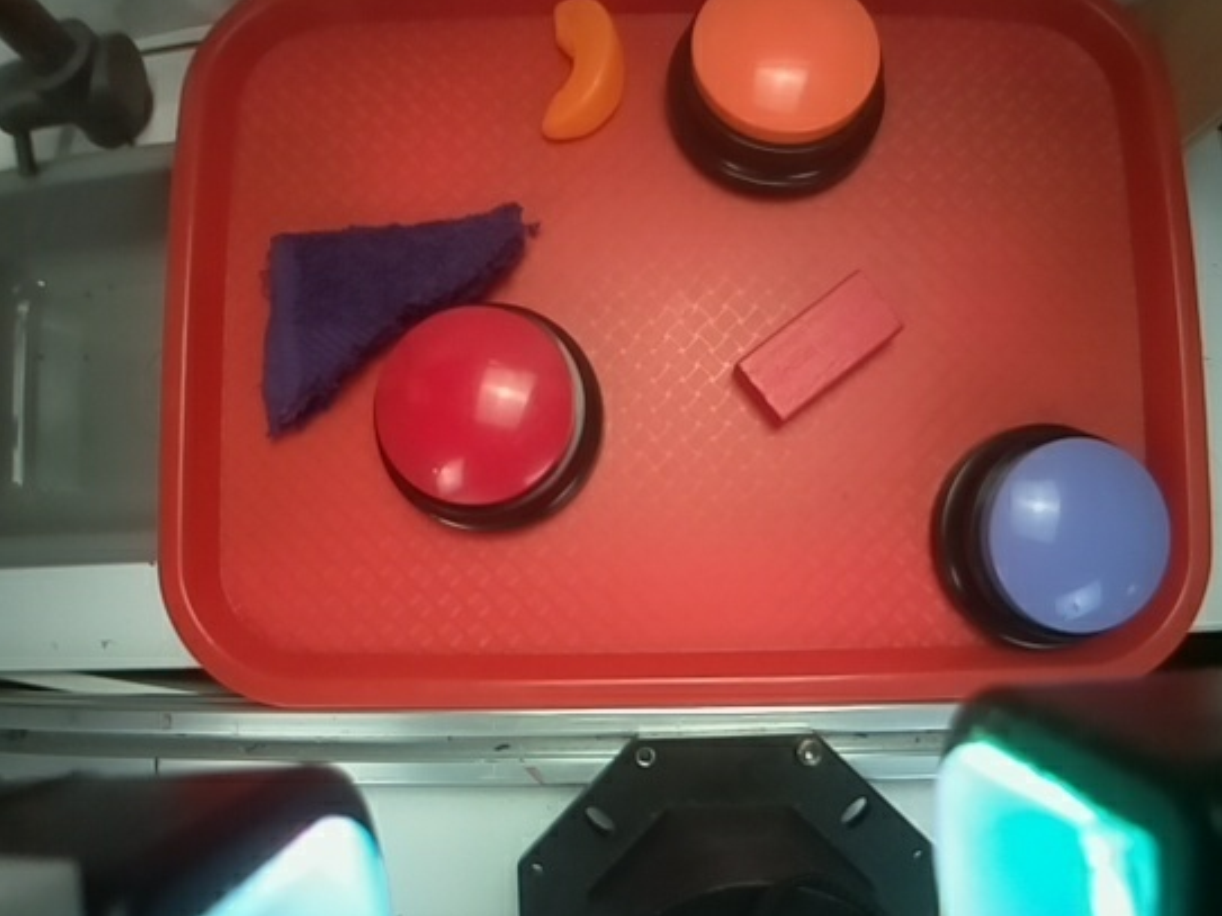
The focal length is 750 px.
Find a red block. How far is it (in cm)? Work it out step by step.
Pixel: (820, 347)
Edge pixels: (753, 397), (882, 299)
Apparent size = sqrt((882 - 753)**2 + (397 - 299)**2) = 162 px
Real size ~ 6.3 cm
Distance from the camera = focal length * real size / apparent size = 750 * 6.3 / 162 = 29.2 cm
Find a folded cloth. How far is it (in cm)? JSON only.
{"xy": [354, 300], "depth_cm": 28.1}
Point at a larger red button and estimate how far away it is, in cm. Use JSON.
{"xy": [484, 406], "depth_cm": 25.1}
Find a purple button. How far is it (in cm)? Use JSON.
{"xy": [1072, 536], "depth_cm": 25.7}
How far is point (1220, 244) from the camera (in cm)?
30.2
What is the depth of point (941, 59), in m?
0.299
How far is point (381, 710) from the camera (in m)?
0.279
